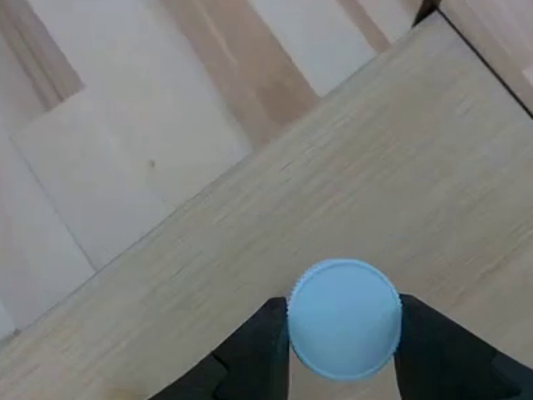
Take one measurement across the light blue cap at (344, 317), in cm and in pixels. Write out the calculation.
Real span ≈ 2.6 cm
Edges: (344, 259), (344, 380)
Span in the image = 380 - 259 = 121 px
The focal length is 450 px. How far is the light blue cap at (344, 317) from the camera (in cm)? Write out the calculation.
Depth = focal length × real span / span in the image = 450 × 2.6 / 121 = 9.7 cm
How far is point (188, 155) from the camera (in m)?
0.20
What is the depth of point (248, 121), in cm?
20.6
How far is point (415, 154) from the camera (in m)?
0.16
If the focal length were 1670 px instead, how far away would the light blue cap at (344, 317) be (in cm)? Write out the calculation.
Depth = focal length × real span / span in the image = 1670 × 2.6 / 121 = 35.9 cm
